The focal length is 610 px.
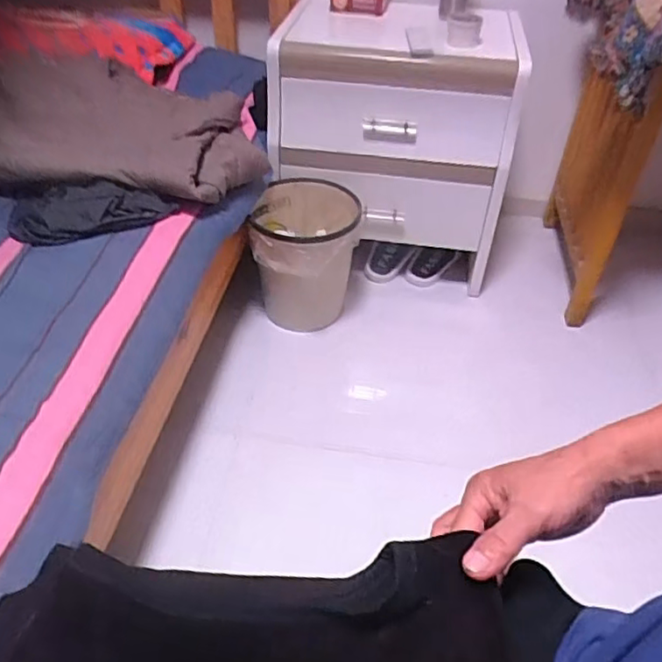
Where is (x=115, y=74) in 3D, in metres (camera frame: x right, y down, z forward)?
(-0.418, -0.496, 1.180)

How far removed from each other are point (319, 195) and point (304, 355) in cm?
34.7

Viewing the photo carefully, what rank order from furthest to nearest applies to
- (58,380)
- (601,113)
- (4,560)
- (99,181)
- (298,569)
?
(601,113)
(298,569)
(99,181)
(58,380)
(4,560)

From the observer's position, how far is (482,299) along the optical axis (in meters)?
1.46

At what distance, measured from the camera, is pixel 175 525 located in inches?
40.39

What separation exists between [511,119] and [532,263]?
45.1 cm

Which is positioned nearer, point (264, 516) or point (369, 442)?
point (264, 516)

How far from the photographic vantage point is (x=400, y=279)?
1.44 metres

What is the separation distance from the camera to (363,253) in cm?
140.4

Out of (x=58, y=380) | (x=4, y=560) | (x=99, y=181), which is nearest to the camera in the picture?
(x=4, y=560)

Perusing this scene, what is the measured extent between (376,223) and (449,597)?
3.289 feet

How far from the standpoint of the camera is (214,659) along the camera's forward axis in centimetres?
38.6

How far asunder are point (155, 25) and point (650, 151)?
109.9 centimetres

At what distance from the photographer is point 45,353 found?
2.518 feet

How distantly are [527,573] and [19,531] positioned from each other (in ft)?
1.58

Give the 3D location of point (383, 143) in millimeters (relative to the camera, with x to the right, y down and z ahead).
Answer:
(107, -378, 1225)

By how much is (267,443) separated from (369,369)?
1.351 ft

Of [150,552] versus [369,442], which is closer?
[150,552]

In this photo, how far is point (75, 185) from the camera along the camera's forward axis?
0.96 meters

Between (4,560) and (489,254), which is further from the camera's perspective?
(489,254)

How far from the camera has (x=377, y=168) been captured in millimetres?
1244

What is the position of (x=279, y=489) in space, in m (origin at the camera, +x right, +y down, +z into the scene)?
(-0.092, 0.287, 1.099)

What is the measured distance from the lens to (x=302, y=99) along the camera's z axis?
1.21m
